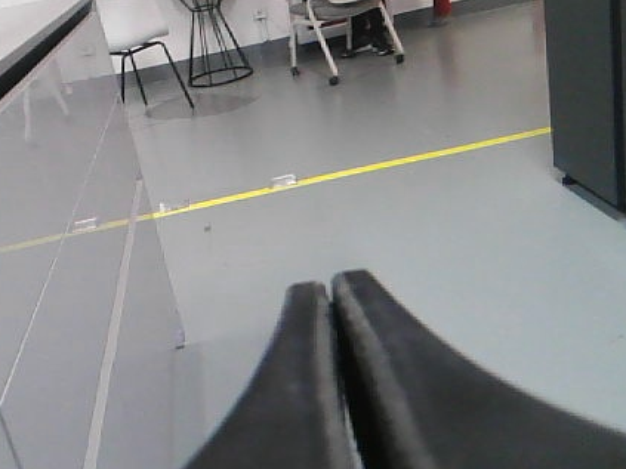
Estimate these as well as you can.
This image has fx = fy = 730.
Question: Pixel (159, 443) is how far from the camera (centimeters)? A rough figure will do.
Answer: around 121 cm

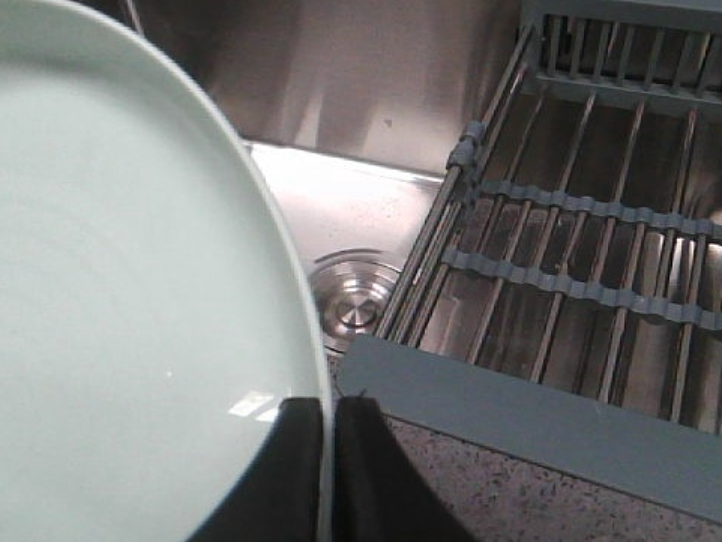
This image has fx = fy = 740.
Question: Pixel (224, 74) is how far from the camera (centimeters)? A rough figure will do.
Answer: around 75 cm

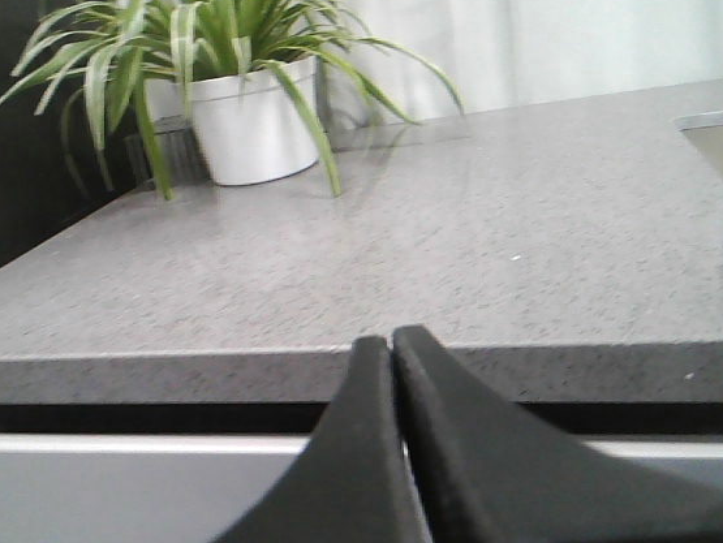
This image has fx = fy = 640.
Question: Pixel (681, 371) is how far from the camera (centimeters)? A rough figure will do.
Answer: around 32 cm

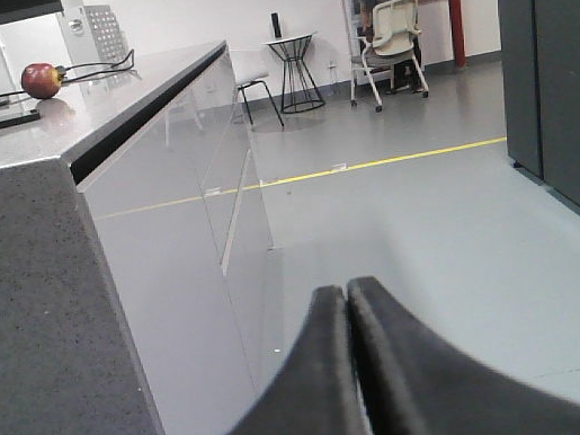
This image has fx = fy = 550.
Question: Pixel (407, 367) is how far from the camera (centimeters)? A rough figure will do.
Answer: around 8 cm

